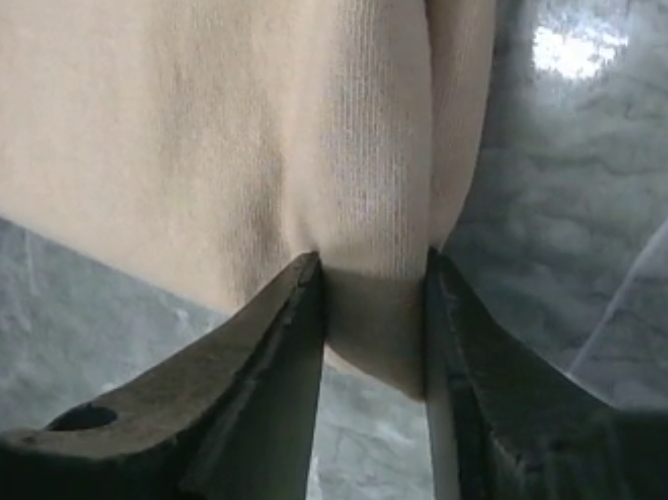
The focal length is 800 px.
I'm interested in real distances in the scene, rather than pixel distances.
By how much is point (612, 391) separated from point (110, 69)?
11.9 centimetres

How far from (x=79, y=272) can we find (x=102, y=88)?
0.278 ft

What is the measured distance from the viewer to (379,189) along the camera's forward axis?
12.7 cm

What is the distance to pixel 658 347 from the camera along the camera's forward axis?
0.417ft

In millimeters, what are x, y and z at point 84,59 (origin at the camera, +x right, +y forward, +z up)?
(-54, 174, 42)

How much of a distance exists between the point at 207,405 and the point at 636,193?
72mm

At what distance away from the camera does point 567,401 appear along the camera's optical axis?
0.080 meters

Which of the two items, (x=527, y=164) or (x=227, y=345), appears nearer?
(x=227, y=345)

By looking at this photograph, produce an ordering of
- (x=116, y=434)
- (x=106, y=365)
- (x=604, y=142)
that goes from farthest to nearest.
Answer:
1. (x=106, y=365)
2. (x=604, y=142)
3. (x=116, y=434)

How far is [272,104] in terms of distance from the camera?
5.72 inches

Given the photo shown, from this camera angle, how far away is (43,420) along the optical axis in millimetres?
312

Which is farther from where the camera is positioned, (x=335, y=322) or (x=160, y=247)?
(x=160, y=247)

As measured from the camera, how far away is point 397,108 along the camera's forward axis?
121 mm

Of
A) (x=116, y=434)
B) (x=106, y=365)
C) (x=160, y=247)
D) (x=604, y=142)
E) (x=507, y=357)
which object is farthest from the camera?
(x=106, y=365)

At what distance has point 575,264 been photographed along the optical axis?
0.428ft

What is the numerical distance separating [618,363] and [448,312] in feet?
0.132

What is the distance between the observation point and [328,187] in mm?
133

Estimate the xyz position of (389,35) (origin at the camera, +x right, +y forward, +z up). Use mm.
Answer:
(8, 116, 32)

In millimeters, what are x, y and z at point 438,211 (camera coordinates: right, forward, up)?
(18, 136, 7)

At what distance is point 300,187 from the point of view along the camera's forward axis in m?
0.142

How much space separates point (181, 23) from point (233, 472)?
0.325 feet

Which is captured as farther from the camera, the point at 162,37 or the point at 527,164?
the point at 162,37
